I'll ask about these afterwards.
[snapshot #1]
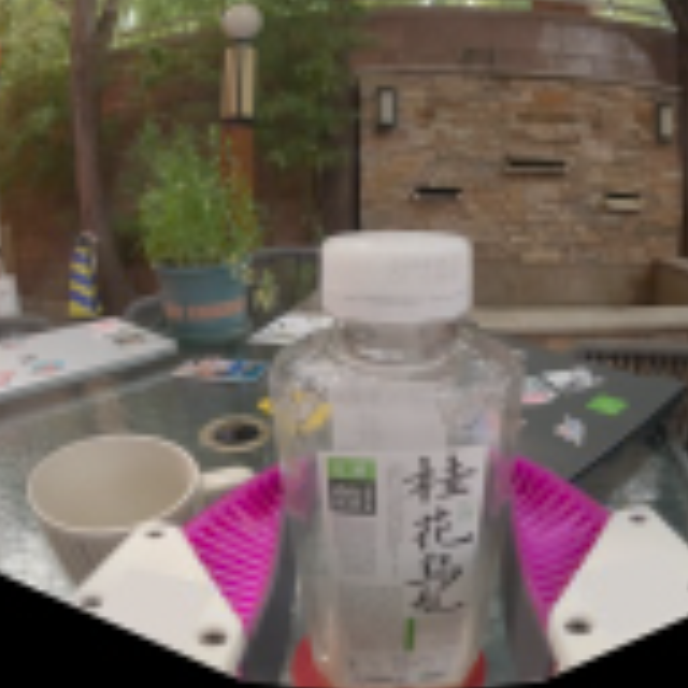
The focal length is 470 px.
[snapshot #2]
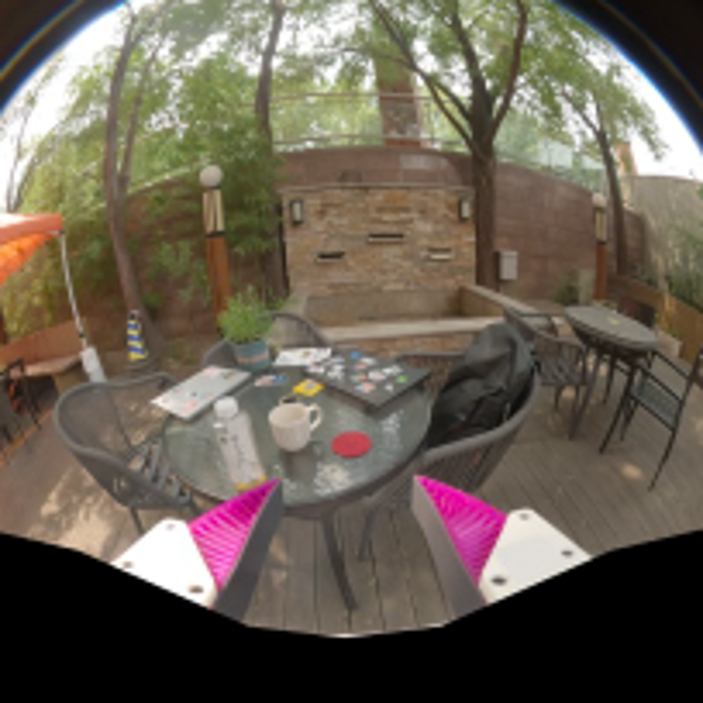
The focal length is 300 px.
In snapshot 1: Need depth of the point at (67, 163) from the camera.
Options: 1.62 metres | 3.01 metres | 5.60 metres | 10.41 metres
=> 3.01 metres
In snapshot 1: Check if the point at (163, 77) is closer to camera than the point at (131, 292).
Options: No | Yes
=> Yes
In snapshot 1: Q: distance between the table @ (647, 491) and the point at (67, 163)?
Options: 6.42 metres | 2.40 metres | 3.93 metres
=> 3.93 metres
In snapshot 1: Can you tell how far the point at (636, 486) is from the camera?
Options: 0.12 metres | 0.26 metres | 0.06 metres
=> 0.26 metres
